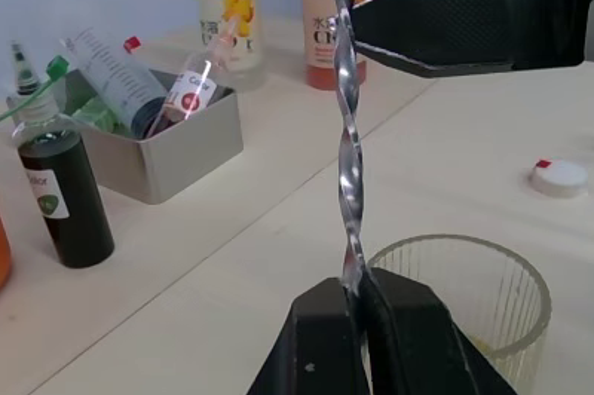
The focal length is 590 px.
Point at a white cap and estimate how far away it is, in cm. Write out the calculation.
Location: (559, 178)
Endpoints: (530, 178), (587, 178)
Size in the image = 587 - 530 = 57 px
True size ≈ 3.8 cm
Depth = focal length · true size / size in the image = 590 · 3.8 / 57 = 39.3 cm
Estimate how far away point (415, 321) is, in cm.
7.4
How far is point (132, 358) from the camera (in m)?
0.317
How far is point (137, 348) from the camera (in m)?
0.323
